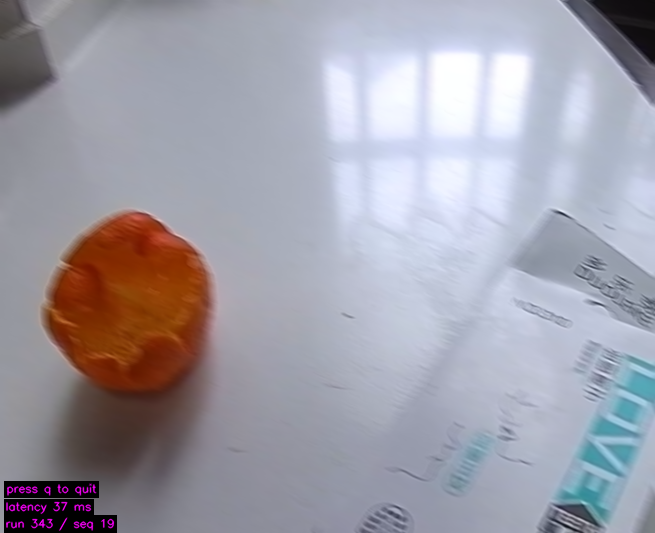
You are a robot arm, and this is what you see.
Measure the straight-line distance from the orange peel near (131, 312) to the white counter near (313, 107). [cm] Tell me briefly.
I get 14.1 centimeters.
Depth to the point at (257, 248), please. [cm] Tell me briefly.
Around 17.9 centimeters.
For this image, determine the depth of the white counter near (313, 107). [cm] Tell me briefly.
It's roughly 24.3 centimeters from the lens.
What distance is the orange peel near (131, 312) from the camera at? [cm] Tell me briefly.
Maybe 13.3 centimeters.
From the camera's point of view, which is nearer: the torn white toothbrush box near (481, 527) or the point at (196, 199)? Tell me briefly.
The torn white toothbrush box near (481, 527), I think.
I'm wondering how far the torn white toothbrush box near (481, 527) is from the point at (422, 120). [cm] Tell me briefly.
It's about 17.5 centimeters.
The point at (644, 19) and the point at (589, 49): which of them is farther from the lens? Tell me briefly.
The point at (644, 19) is the more distant one.
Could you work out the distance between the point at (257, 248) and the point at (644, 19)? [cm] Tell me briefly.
Around 50.5 centimeters, point to point.
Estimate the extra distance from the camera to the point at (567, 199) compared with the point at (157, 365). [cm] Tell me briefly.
That's about 5.7 centimeters.
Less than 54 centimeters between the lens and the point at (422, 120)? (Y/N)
Y
